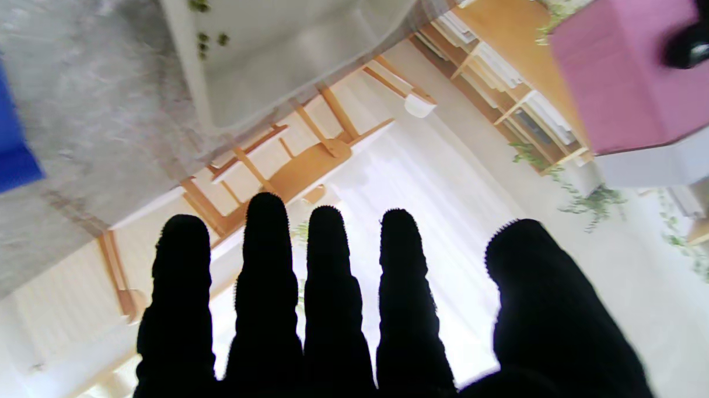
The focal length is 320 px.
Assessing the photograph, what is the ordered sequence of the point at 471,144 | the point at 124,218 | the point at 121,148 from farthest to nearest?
the point at 471,144 → the point at 124,218 → the point at 121,148

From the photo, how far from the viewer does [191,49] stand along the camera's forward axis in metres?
0.15

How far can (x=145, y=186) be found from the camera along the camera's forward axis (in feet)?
1.32

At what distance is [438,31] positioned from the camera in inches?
23.58

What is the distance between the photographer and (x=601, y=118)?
0.24 m

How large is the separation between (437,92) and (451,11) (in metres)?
0.18

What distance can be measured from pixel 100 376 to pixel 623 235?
83.0 centimetres

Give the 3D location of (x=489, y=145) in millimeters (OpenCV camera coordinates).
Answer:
(226, -89, 541)

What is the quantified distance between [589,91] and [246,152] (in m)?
0.45

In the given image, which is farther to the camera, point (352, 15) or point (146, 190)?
point (146, 190)

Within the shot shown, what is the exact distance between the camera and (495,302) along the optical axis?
18.98 inches

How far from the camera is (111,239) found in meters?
0.45

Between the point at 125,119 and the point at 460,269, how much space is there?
454 mm

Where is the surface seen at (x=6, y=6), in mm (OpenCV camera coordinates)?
(-142, -79, 122)

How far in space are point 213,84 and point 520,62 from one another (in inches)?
21.67

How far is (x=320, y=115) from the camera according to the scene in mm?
539

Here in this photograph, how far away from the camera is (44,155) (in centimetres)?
21.9

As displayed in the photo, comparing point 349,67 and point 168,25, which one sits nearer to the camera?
point 168,25

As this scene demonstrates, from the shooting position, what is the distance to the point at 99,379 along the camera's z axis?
409 millimetres

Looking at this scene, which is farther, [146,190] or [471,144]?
[471,144]

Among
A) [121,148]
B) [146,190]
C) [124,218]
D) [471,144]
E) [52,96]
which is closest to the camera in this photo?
[52,96]

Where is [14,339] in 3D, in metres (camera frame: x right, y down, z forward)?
(-0.456, 0.188, 0.399)

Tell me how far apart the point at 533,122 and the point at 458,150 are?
144 mm
